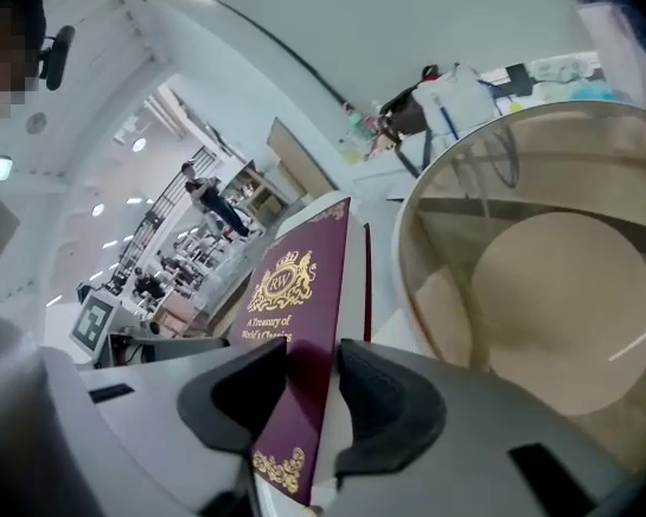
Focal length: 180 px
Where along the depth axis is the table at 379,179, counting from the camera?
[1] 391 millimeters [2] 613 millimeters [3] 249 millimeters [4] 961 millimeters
4
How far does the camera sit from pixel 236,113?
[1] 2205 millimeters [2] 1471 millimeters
2
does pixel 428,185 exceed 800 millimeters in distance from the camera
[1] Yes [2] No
2
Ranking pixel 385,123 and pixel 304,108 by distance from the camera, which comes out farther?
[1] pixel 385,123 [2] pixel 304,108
2
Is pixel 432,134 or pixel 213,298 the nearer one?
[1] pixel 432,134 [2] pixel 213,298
1
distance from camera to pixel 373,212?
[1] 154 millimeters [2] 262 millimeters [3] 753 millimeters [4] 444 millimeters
4
